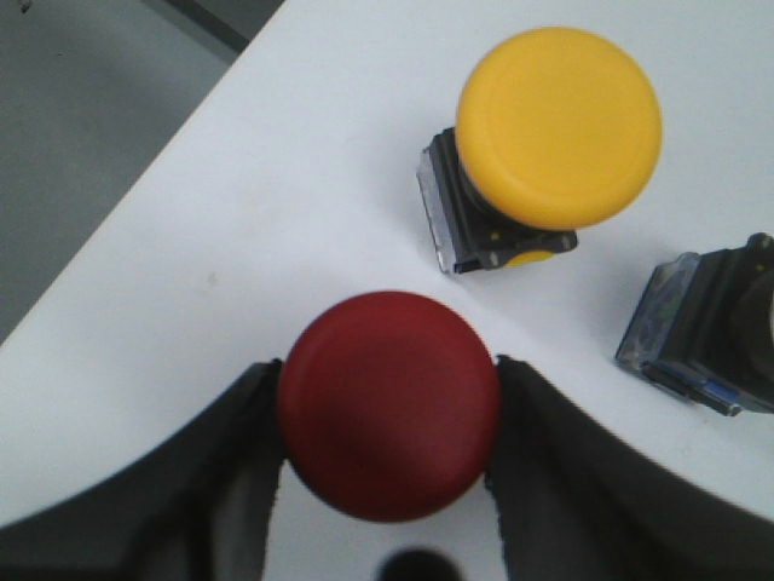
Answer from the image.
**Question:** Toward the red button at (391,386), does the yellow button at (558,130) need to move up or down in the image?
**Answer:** down

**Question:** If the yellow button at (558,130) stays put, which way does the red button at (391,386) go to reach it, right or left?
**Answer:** right

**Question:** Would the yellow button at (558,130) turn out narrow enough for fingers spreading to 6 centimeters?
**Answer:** yes

